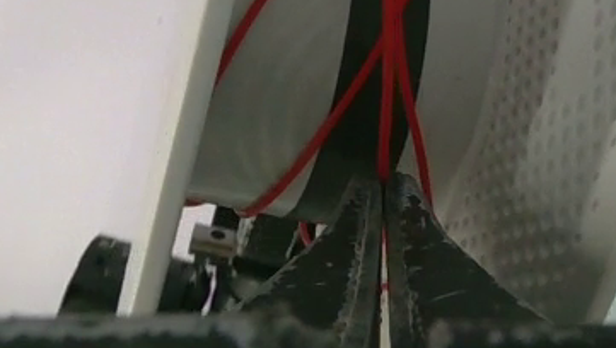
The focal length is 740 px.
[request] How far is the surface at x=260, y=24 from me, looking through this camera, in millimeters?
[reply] Somewhere near 156 millimeters.
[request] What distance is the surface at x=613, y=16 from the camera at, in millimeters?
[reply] Its depth is about 115 millimeters.
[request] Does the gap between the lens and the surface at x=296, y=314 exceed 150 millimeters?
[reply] No
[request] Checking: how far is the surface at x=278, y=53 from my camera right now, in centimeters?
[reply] Roughly 15.8 centimeters from the viewpoint.
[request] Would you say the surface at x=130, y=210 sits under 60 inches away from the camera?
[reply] Yes
